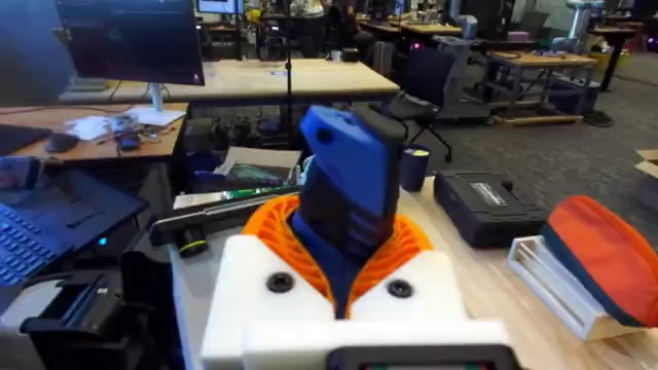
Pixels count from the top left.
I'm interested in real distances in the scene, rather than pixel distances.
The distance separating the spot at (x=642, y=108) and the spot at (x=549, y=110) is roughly 1.430 m.
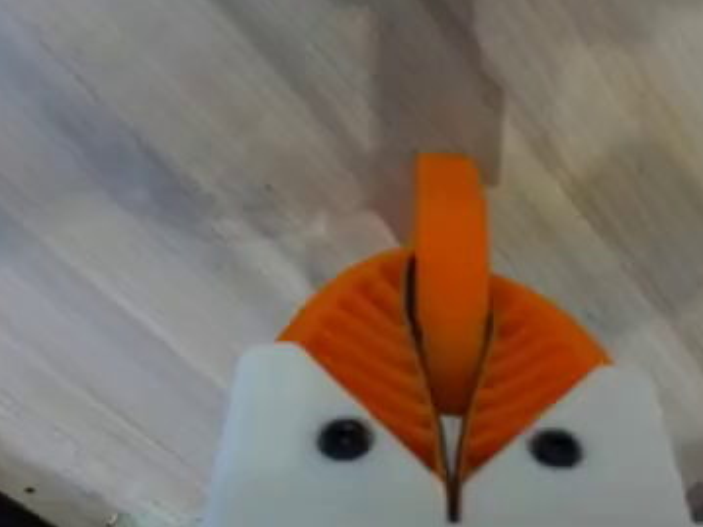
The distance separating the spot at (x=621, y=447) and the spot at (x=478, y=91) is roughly 0.135 m.
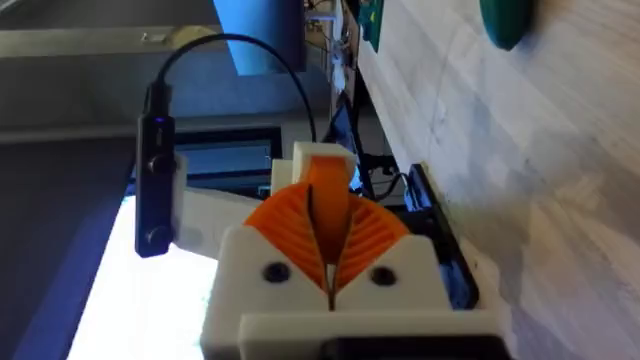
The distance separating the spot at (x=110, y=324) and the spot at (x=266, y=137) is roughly 1.650 m.
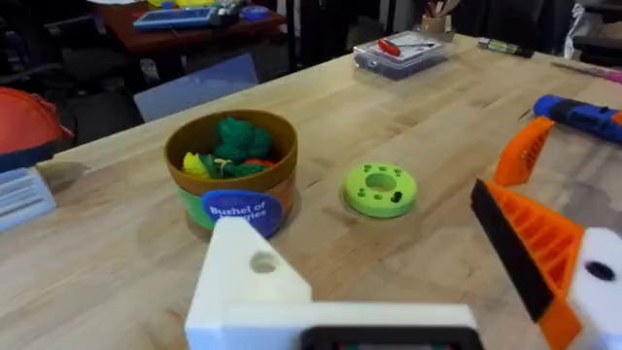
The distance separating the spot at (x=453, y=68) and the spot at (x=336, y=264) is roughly 0.602 m.
